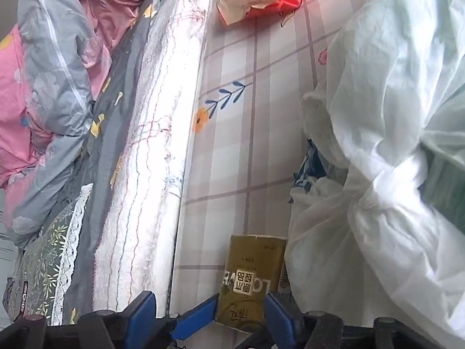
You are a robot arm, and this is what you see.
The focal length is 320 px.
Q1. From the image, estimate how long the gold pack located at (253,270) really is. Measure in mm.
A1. roughly 75 mm

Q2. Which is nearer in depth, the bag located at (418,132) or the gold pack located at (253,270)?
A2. the bag

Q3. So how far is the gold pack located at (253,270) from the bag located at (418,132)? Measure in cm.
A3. roughly 17 cm

